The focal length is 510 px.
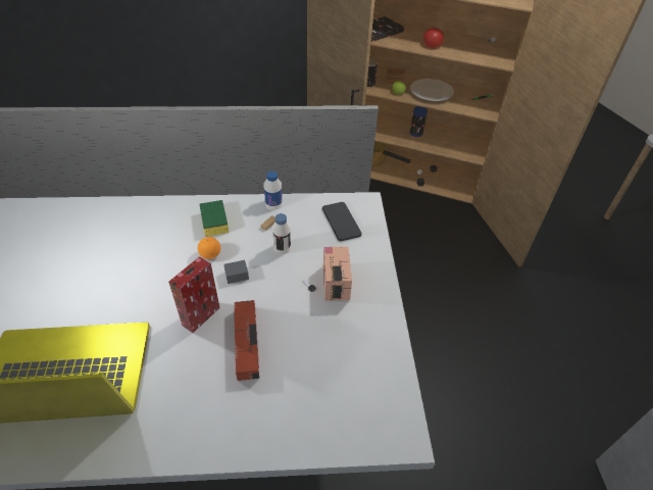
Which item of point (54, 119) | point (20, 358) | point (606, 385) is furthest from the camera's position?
point (606, 385)

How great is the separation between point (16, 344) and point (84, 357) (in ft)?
0.542

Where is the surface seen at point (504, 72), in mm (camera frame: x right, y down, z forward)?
(808, -780, 2293)

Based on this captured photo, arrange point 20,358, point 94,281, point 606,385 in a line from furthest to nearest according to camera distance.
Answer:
point 606,385 → point 94,281 → point 20,358

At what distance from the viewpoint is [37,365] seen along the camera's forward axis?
1115 millimetres

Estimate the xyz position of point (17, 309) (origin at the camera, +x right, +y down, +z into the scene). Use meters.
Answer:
(-0.752, 0.158, 1.232)

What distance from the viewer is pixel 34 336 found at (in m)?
1.168

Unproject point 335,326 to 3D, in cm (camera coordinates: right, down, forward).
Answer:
(2.1, 19.7, 122.6)

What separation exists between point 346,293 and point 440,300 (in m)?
0.945

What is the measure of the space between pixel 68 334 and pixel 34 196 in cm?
86.5

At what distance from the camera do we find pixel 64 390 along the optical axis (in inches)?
36.18

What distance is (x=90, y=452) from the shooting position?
100.1cm

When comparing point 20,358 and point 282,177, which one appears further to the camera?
point 282,177

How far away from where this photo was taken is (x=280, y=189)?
1.464 metres

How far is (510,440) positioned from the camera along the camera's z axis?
1.699 metres

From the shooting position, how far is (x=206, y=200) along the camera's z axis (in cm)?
152.6

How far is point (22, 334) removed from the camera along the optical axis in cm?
117.1

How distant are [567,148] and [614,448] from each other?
100.3 centimetres

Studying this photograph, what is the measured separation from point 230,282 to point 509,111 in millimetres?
1432

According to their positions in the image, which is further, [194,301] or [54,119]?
[54,119]

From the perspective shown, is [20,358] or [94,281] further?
[94,281]

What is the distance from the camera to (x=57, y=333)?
117.5 centimetres

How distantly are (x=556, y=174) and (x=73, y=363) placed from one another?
5.574 feet
